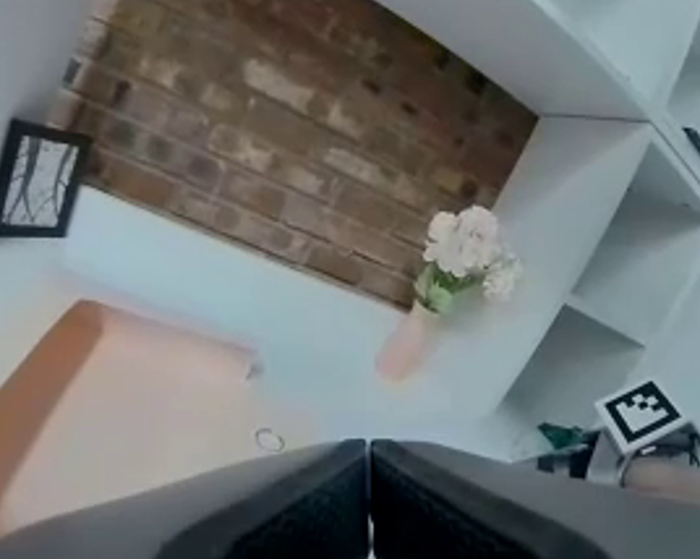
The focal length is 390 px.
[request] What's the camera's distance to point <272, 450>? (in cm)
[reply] Roughly 37.3 cm
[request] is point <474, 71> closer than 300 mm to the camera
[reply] No
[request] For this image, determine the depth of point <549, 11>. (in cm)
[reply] Roughly 32.3 cm
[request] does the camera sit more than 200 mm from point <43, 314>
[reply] Yes
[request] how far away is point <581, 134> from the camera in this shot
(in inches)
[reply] Roughly 20.2 in
